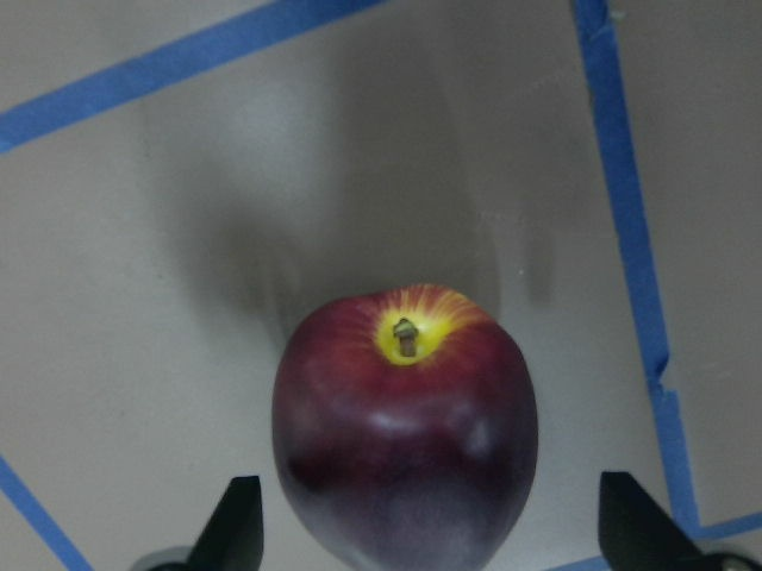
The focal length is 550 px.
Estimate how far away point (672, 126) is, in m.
0.165
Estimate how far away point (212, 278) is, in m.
0.179
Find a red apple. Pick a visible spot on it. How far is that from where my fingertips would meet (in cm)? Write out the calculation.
Where the fingertips would meet: pixel (427, 485), depth ≈ 16.0 cm
Red apple: pixel (406, 413), depth ≈ 13.0 cm
Ahead = object depth - fingertip depth = 13.0 - 16.0 = -3.0 cm
Right of the fingertips ≈ -0.7 cm
Down from the fingertips ≈ -2.8 cm
Total distance = √(ahead² + right² + down²) = √((-3.0)² + (-0.7)² + (-2.8)²) = 4.2 cm
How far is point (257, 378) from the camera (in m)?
0.194
